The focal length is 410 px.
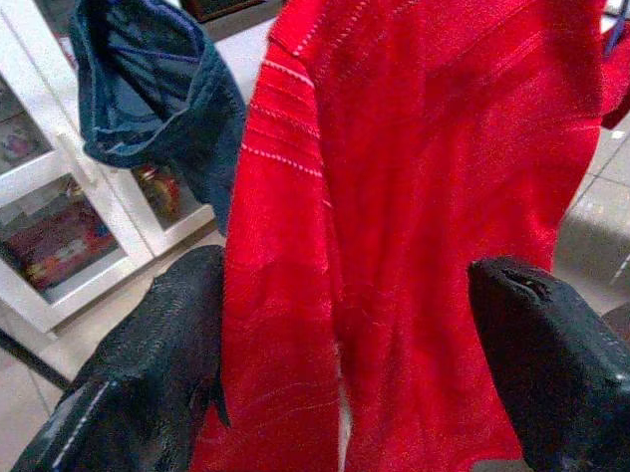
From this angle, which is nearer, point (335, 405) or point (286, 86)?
point (286, 86)

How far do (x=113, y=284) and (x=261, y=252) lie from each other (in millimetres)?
1172

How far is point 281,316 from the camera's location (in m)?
0.09

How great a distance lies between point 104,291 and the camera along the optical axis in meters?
1.10

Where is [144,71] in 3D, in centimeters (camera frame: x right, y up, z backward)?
(-26.4, 25.5, -62.2)

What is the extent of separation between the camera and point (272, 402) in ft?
0.32

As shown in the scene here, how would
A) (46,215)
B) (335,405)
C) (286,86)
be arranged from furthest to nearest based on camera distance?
(46,215) → (335,405) → (286,86)

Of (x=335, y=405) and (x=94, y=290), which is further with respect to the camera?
(x=94, y=290)

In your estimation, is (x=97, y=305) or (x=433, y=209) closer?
(x=433, y=209)

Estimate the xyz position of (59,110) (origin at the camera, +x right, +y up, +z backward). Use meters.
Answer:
(-0.541, 0.267, -0.852)

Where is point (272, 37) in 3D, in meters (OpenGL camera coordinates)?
(-0.008, 0.037, -0.076)

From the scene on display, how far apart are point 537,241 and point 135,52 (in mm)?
633

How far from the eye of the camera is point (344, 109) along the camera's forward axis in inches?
3.57

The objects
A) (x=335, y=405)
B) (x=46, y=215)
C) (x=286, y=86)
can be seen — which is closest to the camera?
(x=286, y=86)

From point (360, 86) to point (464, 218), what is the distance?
2.50 inches

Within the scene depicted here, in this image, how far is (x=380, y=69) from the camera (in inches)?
3.53

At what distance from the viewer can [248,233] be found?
3.23 inches

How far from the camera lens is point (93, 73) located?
602 millimetres

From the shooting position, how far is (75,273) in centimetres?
108.4

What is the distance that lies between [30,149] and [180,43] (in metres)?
0.53

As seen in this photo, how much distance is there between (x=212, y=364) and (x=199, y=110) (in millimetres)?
599

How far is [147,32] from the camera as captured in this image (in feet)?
1.94

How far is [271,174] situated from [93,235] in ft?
3.82
